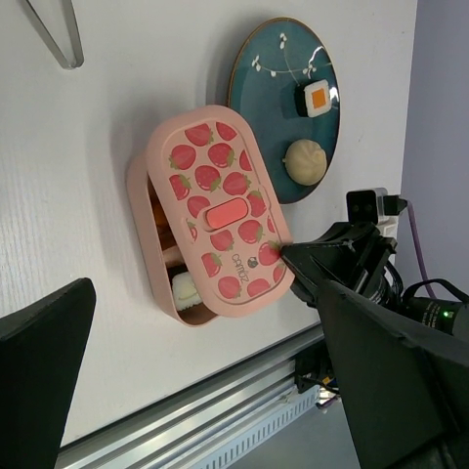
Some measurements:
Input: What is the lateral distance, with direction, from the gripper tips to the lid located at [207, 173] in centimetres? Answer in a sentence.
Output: Relative to the jaws, the side-to-side position of the lid is 0.4 cm to the left.
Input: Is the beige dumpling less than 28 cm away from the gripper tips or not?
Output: No.
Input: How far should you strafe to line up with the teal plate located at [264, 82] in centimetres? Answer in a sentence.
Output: The left/right displacement of the teal plate relative to the tool tip is 6.1 cm to the right.
